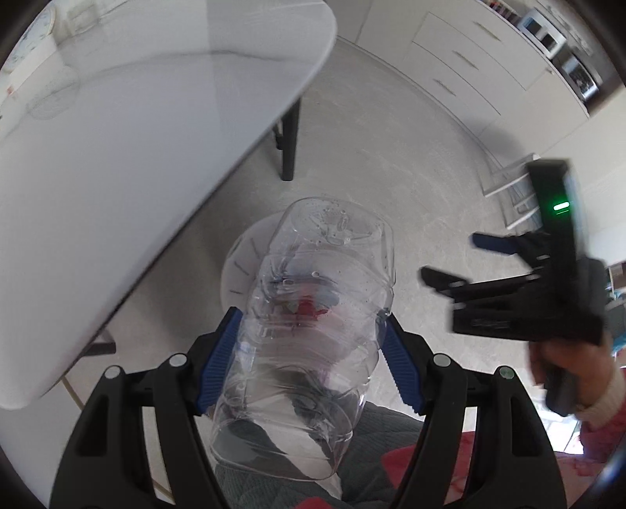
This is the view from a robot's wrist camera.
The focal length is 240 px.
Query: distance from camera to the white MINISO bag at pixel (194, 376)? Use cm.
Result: Not found
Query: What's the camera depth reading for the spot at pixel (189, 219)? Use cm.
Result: 12.7cm
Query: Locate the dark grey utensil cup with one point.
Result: No dark grey utensil cup visible
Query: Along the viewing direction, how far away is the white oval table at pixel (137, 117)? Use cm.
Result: 13.5cm
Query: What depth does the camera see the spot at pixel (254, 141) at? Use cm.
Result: 14.4cm
